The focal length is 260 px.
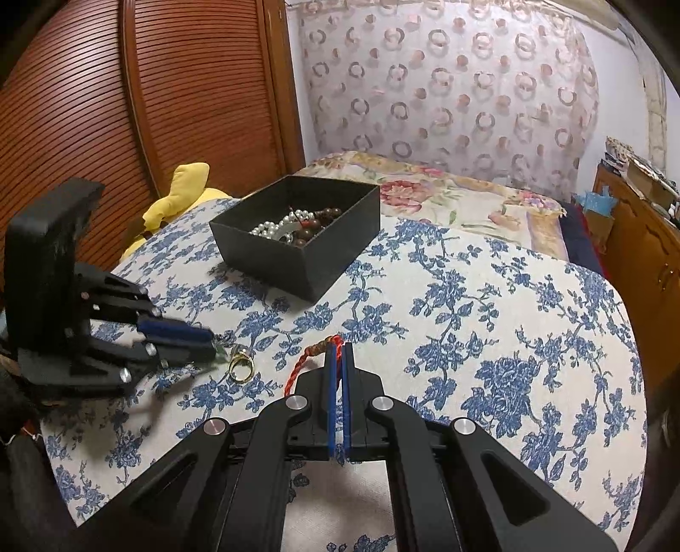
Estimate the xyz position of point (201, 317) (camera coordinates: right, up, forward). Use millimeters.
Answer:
(-127, -29, 219)

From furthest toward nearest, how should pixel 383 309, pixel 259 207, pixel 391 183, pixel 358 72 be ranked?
pixel 358 72 > pixel 391 183 > pixel 259 207 > pixel 383 309

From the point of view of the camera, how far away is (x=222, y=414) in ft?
0.49

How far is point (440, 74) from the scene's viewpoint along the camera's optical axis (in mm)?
1276

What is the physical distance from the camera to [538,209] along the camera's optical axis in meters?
0.86

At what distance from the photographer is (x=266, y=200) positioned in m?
0.29

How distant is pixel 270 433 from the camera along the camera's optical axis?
64 millimetres

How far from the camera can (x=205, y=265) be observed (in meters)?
0.28

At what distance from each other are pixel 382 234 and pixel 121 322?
26.8 cm

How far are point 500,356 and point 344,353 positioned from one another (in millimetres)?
125

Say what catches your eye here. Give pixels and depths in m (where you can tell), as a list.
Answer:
- flowered bedspread (446,200): 0.964 m
- slatted wooden door (149,106): 0.547 m
- black box (298,238)
- yellow soft toy (179,200): 0.581 m
- ring-patterned curtain (446,85)

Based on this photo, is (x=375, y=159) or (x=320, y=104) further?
(x=320, y=104)

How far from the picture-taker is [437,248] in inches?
10.13

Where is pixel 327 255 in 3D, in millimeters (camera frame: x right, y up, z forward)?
(-9, 25, 208)

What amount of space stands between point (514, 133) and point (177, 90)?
1984 mm

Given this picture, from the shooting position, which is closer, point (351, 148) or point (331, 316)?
point (331, 316)

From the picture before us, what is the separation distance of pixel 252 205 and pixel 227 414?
0.720 ft

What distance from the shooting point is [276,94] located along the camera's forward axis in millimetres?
1031
